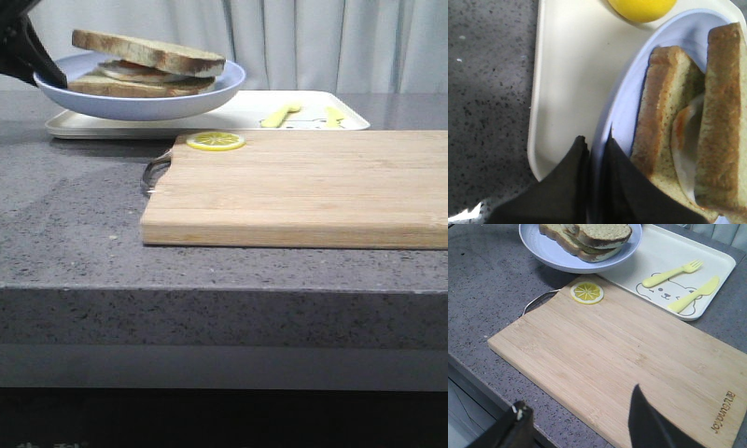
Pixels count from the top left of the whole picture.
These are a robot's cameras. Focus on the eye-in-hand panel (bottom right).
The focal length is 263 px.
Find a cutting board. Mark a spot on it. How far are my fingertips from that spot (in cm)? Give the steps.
Where the fingertips would meet: pixel (581, 418), depth ≈ 11.7 cm
Cutting board: pixel (629, 363), depth ≈ 37.0 cm
Forward = object depth − fingertip depth = 37.0 − 11.7 = 25.3 cm
Right of the fingertips ≈ 7.5 cm
Down from the fingertips ≈ -0.8 cm
Straight-line distance = √(forward² + right² + down²) = √(25.3² + 7.5² + (-0.8)²) = 26.4 cm
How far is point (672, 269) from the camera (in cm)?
55.3
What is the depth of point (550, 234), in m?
0.52
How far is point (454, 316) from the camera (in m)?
0.42
